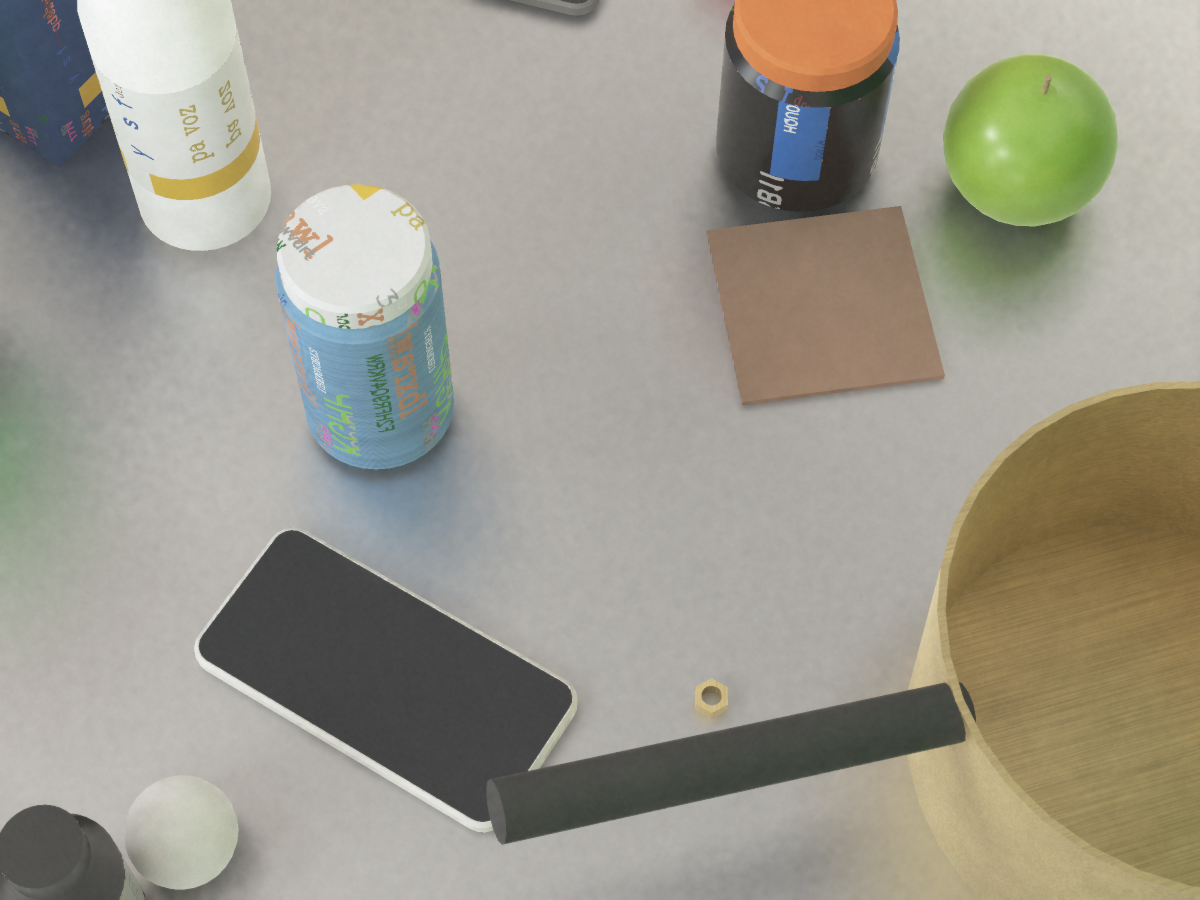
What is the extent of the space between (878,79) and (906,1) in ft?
0.469

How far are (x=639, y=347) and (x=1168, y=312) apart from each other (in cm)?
23.4

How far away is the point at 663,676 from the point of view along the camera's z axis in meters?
0.909

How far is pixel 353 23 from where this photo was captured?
1064mm

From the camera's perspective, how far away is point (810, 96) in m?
0.938

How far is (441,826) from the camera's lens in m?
0.879

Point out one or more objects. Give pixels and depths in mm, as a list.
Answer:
- jar (805, 98): 939 mm
- phone (384, 675): 900 mm

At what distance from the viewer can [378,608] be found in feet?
2.997

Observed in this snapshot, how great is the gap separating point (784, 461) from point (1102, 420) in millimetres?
153

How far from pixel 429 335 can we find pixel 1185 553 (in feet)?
1.070

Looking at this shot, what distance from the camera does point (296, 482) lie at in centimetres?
94.9

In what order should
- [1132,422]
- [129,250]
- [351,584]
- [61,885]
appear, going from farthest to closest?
[129,250]
[351,584]
[1132,422]
[61,885]

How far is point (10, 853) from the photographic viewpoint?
77.3 cm

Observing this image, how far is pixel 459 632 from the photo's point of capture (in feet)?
2.981

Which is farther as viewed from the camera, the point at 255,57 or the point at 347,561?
the point at 255,57

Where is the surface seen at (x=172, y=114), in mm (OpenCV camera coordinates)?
(-174, -137, 914)

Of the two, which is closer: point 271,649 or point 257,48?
point 271,649

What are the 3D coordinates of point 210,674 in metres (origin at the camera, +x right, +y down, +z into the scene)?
(-0.158, 0.091, 0.908)
